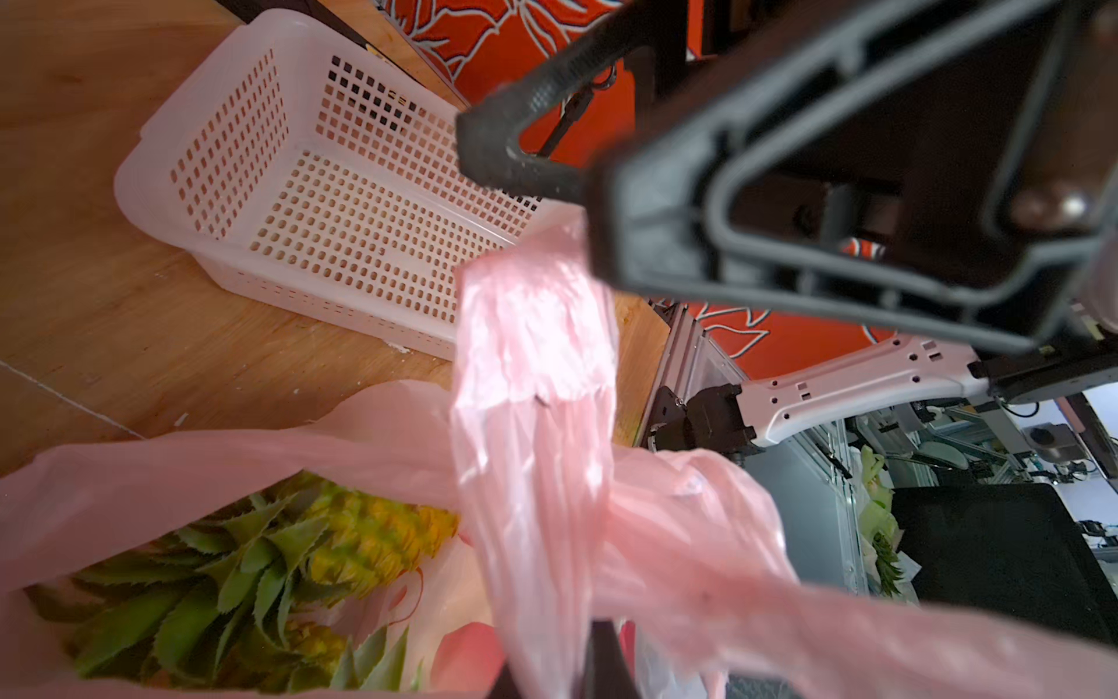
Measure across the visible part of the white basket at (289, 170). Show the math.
Real span ≈ 25.5 cm
Opposite edges: (259, 300), (407, 77)
Span in the image = √((407 - 259)² + (300 - 77)²) = 268 px
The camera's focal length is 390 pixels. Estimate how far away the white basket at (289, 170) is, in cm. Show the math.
Distance = focal length · real span / span in the image = 390 · 25.5 / 268 = 37.1 cm
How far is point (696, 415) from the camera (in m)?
0.493
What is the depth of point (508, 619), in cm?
7.1
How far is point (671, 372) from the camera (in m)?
0.652
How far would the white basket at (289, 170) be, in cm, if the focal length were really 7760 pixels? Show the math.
Distance = focal length · real span / span in the image = 7760 · 25.5 / 268 = 738.4 cm
